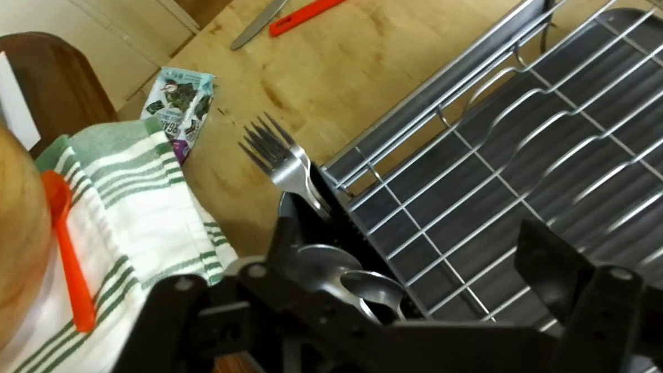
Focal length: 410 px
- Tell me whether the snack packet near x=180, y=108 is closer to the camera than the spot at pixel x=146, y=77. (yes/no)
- yes
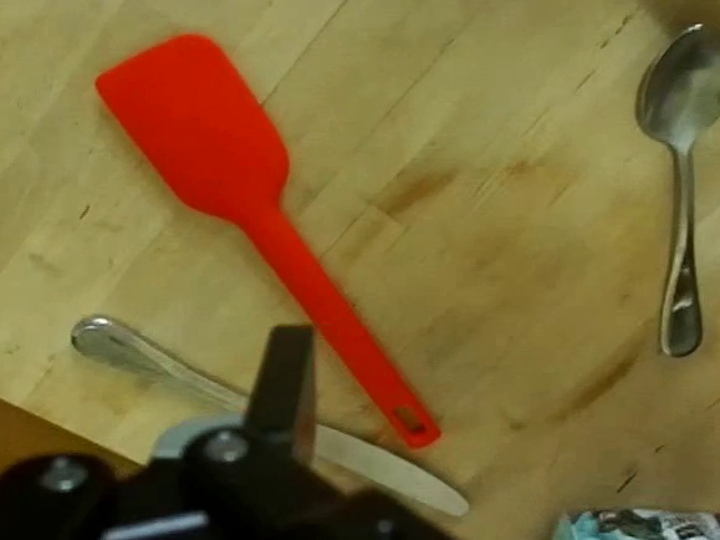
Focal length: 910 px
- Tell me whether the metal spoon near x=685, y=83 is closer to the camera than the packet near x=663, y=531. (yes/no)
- yes
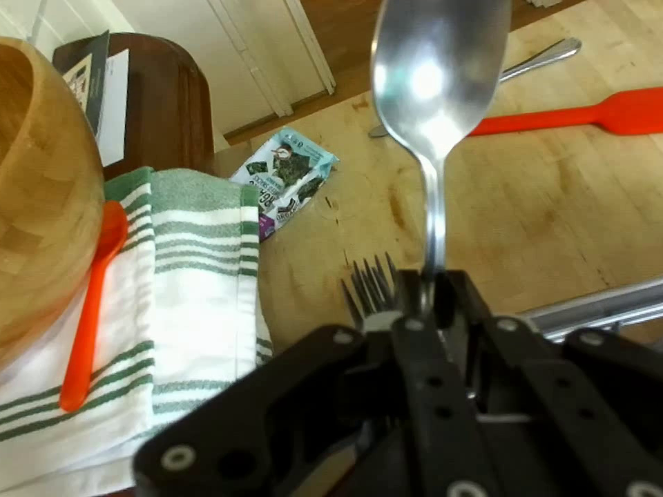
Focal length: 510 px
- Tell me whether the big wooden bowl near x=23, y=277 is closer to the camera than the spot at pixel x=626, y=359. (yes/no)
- no
